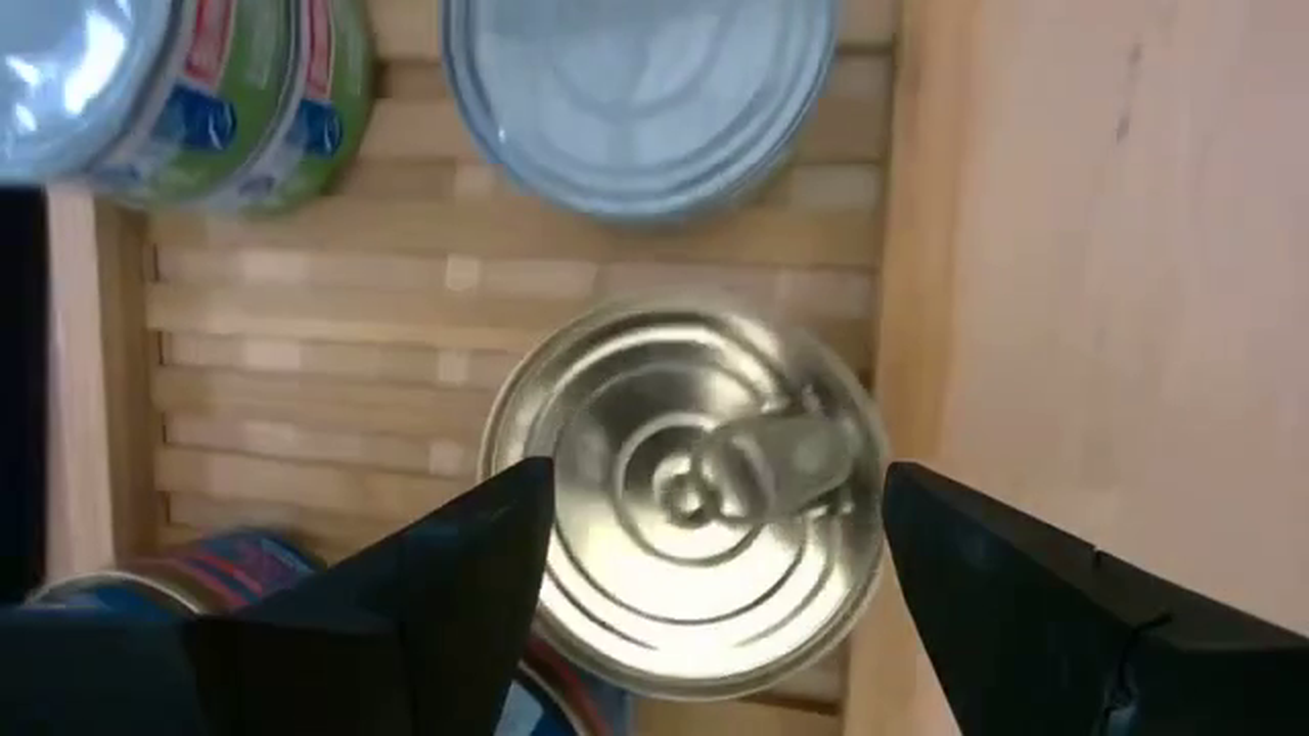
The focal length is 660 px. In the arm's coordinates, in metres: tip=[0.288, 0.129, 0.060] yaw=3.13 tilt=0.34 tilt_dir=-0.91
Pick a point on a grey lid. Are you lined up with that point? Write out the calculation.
Grey lid: pixel (698, 602)
Going straight down, the gripper lands at: (728, 475)
Gap right in the picture ≈ -0.006 m
Gap up in the picture ≈ -0.025 m
Picture right, in the arm's axes = (cos(yaw), sin(yaw)) = (cos(3.13), sin(3.13)) = (-1.000, 0.012)
Picture up, in the arm's axes = (-sin(yaw), cos(yaw)) = (-0.012, -1.000)
Move = gap right × picture right + gap up × picture up = -0.006 × (-1.000, 0.012) + (-0.025) × (-0.012, -1.000) = (0.006, 0.025) m
Goal = tip + move = (0.288, 0.129) + (0.006, 0.025) = (0.294, 0.154) m
Distance to move = √(0.006² + 0.025²) = 0.026 m
Lined up (within 0.02 m)? 0.026 ≥ 0.02, so no
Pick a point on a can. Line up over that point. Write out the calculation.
Can: pixel (635, 101)
Going straight down, the gripper lands at: (728, 475)
Gap right in the picture ≈ -0.020 m
Gap up in the picture ≈ 0.070 m
Picture right, in the arm's axes = (cos(yaw), sin(yaw)) = (cos(3.13), sin(3.13)) = (-1.000, 0.012)
Picture up, in the arm's axes = (-sin(yaw), cos(yaw)) = (-0.012, -1.000)
Move = gap right × picture right + gap up × picture up = -0.020 × (-1.000, 0.012) + 0.070 × (-0.012, -1.000) = (0.019, -0.070) m
Goal = tip + move = (0.288, 0.129) + (0.019, -0.070) = (0.307, 0.059) m
Distance to move = √(0.019² + (-0.070)²) = 0.073 m
Lined up before the move (within 0.02 m)? 0.073 ≥ 0.02, so no
